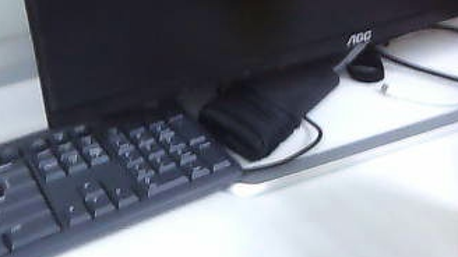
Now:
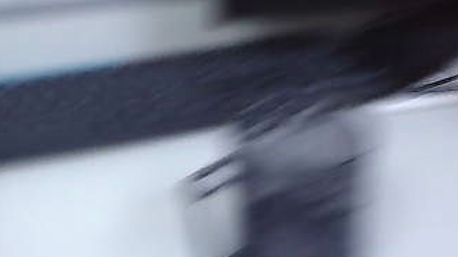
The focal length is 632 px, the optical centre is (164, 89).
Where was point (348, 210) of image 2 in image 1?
out of view
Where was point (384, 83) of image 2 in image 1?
[233, 173]
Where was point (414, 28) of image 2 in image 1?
[258, 92]
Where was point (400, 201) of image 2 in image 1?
out of view
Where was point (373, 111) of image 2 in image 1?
[224, 205]
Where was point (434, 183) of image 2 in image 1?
out of view
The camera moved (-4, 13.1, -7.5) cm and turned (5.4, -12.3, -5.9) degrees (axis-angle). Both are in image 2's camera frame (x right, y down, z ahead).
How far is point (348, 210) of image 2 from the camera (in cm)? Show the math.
In image 1: out of view, so can't triangulate
Estimated depth: about 32.7 cm
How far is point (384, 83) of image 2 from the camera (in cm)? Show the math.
In image 1: (233, 173)
Lens distortion: small
Without the rotation = (233, 173) rotated by (-5.4, 12.3, 5.9) degrees = (365, 255)
Parallax in y = 255 - 83 = 172 px
Pixels from centre = 255 - 89 = 166 px
Depth = (focal length * move down - pixels from centre * move ahead) / parallax = (632 * 13.1 - 166 * (-7.5)) / 172 = (8279.2 - (-1245)) / 172 = 9524.2 / 172 = 55.4 cm
